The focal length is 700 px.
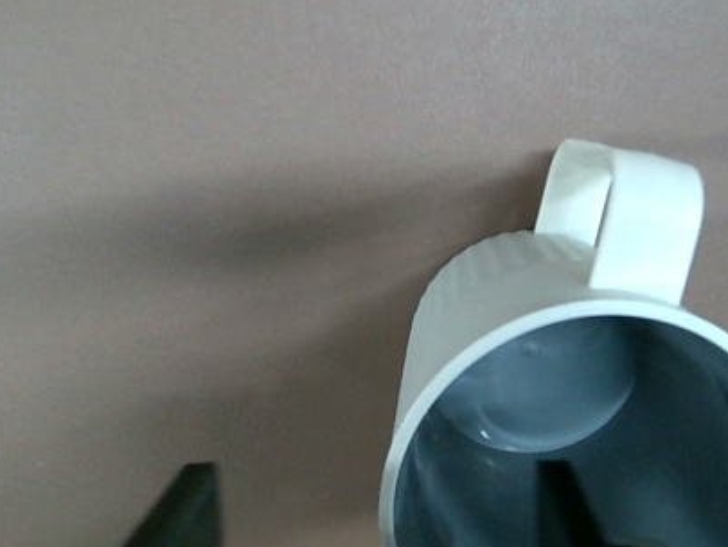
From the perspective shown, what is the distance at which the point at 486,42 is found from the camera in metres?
0.20

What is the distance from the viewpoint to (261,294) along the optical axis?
22.1 centimetres

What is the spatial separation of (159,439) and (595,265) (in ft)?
0.52

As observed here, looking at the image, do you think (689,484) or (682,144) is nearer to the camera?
(689,484)

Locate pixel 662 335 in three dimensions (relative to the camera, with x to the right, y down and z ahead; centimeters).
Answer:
(8.1, 1.7, 18.4)

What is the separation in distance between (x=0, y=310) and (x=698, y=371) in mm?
207

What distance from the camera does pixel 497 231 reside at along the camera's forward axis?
20.8 cm

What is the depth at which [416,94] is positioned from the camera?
201 millimetres

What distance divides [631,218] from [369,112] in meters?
0.09

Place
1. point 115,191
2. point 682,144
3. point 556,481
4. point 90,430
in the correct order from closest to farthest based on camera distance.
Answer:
point 556,481, point 682,144, point 115,191, point 90,430

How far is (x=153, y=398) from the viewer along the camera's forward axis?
23.3 centimetres

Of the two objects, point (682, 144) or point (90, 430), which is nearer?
point (682, 144)

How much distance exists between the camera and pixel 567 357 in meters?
0.21

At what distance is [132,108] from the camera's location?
21.1cm

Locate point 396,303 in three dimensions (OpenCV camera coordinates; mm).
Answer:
(10, 9, 217)

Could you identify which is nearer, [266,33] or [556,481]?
[556,481]

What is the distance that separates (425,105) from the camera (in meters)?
0.20

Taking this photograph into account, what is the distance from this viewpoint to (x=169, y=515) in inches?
5.38

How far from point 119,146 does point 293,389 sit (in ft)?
0.30

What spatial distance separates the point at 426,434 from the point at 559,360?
1.84 inches

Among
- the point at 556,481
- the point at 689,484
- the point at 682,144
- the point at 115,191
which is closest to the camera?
the point at 556,481

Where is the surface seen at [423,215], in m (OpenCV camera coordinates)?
(0.018, -0.018, 0.210)

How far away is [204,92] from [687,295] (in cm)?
15.9
